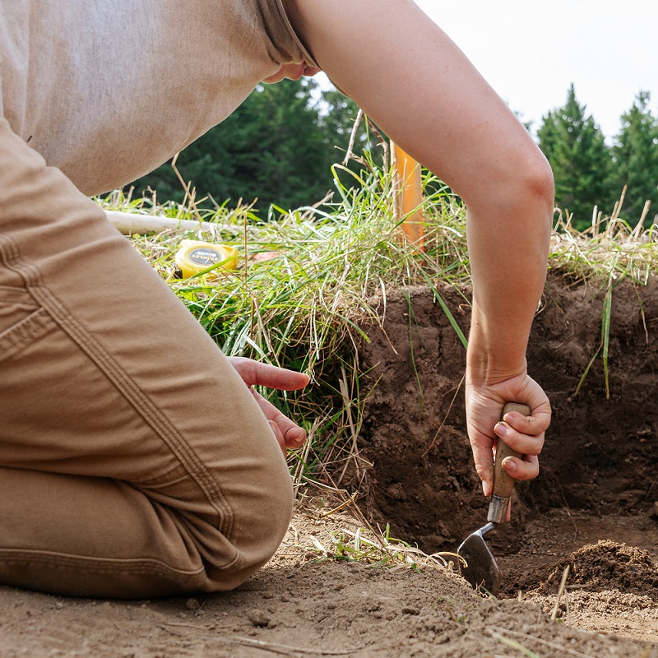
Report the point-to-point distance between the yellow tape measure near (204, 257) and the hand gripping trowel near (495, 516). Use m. 0.70
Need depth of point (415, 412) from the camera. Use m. 1.46
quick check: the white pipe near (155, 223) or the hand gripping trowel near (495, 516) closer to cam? hand gripping trowel
